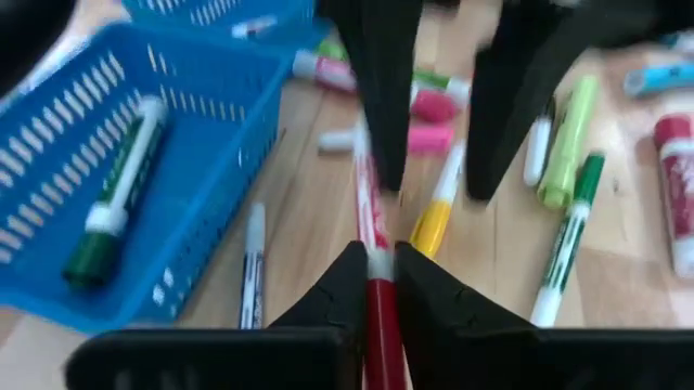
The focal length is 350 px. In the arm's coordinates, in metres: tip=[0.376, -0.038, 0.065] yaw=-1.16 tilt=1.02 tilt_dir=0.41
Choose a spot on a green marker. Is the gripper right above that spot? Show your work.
Green marker: pixel (114, 195)
Spot straight below the gripper: (370, 331)
Offset right in the picture: about -0.131 m
Offset up in the picture: about 0.059 m
Picture right, in the arm's axes = (cos(yaw), sin(yaw)) = (cos(-1.16), sin(-1.16)) = (0.399, -0.917)
Picture up, in the arm's axes = (-sin(yaw), cos(yaw)) = (0.917, 0.399)
Move = offset right * picture right + offset up * picture up = -0.131 * (0.399, -0.917) + 0.059 * (0.917, 0.399) = (0.002, 0.144) m
Target = tip + move = (0.376, -0.038) + (0.002, 0.144) = (0.378, 0.106) m
Distance to move = sqrt(0.002^2 + 0.144^2) = 0.144 m
Lined up (within 0.02 m)? 0.144 >= 0.02, so no
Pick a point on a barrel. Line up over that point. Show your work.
Barrel: pixel (372, 217)
Spot straight below the gripper: (370, 331)
Offset right in the picture: about -0.003 m
Offset up in the picture: about 0.013 m
Picture right, in the arm's axes = (cos(yaw), sin(yaw)) = (cos(-1.16), sin(-1.16)) = (0.399, -0.917)
Picture up, in the arm's axes = (-sin(yaw), cos(yaw)) = (0.917, 0.399)
Move = offset right * picture right + offset up * picture up = -0.003 * (0.399, -0.917) + 0.013 * (0.917, 0.399) = (0.011, 0.008) m
Target = tip + move = (0.376, -0.038) + (0.011, 0.008) = (0.387, -0.030) m
Distance to move = sqrt(0.011^2 + 0.008^2) = 0.014 m
Lined up to begin with (within 0.02 m)? 0.014 < 0.02, so yes
